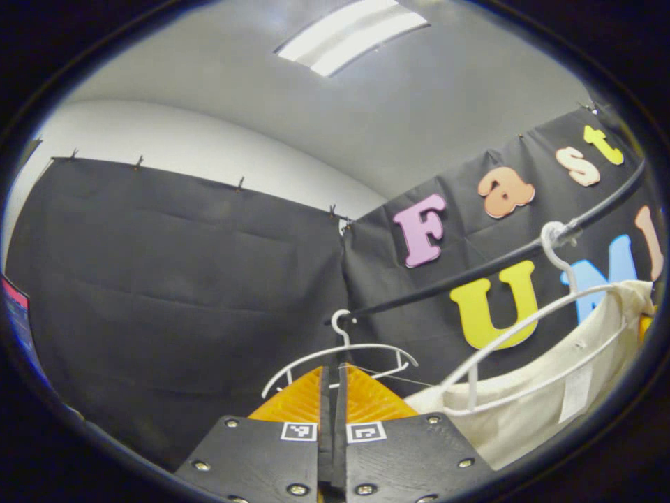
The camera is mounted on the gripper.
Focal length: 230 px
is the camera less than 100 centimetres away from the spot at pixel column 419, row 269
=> yes
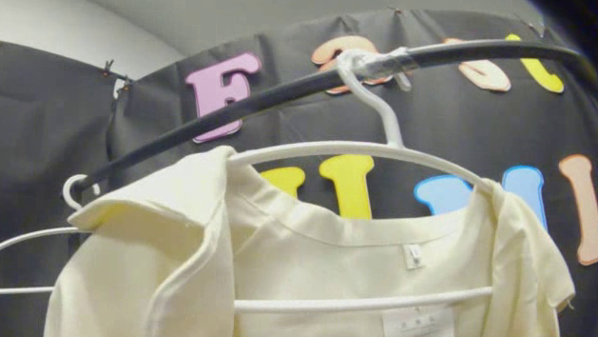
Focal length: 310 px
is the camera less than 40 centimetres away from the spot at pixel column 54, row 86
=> no
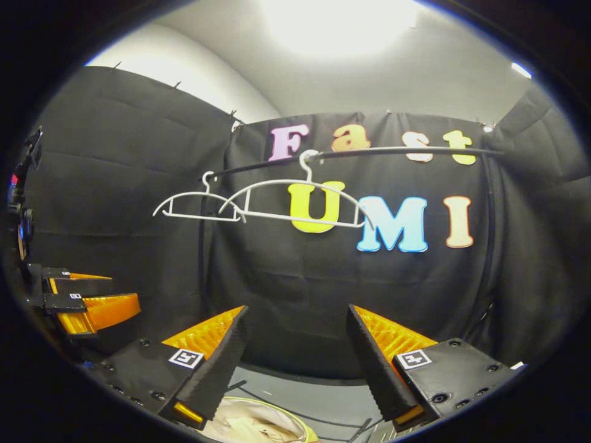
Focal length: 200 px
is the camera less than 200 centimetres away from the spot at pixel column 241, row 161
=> yes
